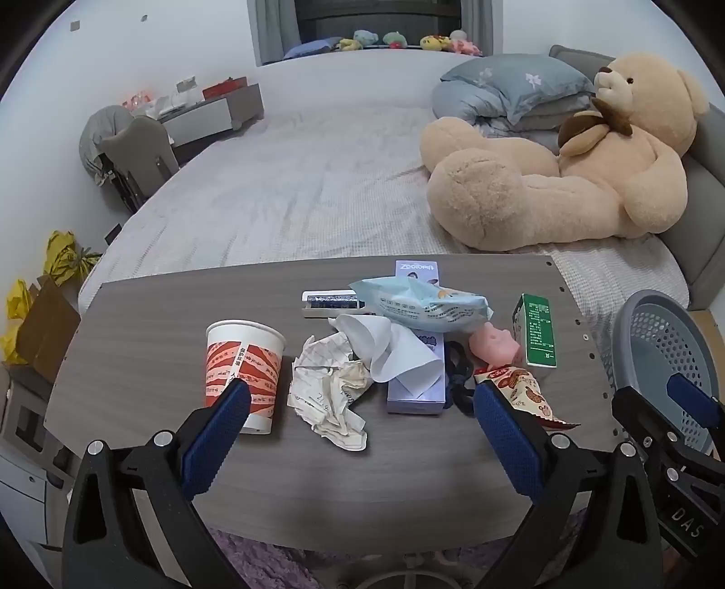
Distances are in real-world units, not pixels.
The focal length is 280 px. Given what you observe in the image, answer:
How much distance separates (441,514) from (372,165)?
2.682 feet

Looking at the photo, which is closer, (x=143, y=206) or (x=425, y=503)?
(x=425, y=503)

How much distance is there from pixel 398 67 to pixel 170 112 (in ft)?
4.572

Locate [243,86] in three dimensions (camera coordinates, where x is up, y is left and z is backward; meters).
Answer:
(1.286, 0.708, -1.155)

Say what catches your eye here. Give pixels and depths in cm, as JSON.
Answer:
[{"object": "purple box", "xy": [417, 405], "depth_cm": 19.6}, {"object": "green carton", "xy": [536, 335], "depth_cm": 20.8}, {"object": "small white case", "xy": [328, 303], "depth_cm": 27.9}, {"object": "white tissue", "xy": [389, 354], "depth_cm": 17.3}, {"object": "grey wood table", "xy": [158, 326], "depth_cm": 29.3}, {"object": "pink toy", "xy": [493, 344], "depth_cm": 21.7}]

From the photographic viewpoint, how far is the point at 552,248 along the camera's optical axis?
0.485 meters

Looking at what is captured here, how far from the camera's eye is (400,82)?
1220mm

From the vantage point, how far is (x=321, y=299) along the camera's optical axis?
280 mm

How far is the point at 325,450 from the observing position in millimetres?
200

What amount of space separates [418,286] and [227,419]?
148 mm

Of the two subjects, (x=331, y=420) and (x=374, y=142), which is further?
(x=374, y=142)

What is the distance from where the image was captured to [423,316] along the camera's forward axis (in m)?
0.193

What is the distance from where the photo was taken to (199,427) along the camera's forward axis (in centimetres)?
7.1

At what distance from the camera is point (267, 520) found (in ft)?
0.524

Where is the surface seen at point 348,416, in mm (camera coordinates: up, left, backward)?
(-80, 10, -186)

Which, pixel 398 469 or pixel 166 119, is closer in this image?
pixel 398 469

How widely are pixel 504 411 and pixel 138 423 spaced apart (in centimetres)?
33.3

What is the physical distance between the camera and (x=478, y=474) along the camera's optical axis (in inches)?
6.90
